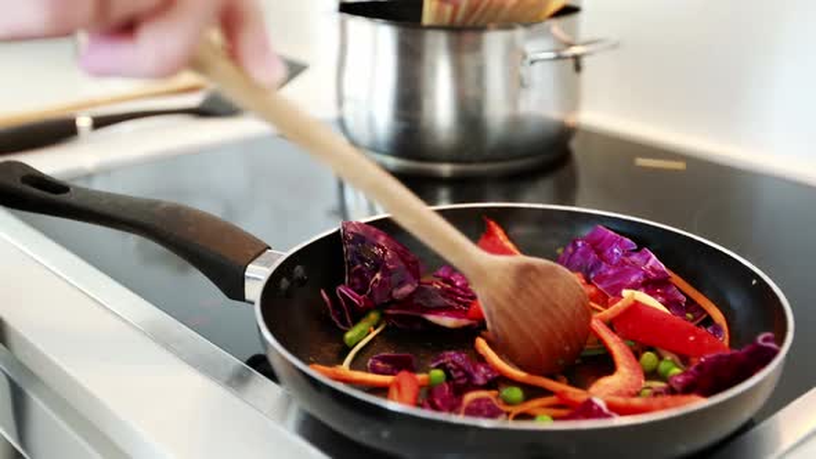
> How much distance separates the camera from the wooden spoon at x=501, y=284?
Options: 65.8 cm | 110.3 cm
65.8 cm
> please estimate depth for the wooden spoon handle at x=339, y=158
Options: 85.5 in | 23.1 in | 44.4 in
23.1 in
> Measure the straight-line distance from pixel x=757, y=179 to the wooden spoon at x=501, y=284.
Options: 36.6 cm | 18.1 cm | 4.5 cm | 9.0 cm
36.6 cm
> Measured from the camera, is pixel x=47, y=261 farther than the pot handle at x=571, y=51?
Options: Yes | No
No
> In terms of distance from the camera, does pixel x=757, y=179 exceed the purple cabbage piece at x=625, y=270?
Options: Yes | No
Yes
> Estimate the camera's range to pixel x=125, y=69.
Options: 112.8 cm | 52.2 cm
52.2 cm
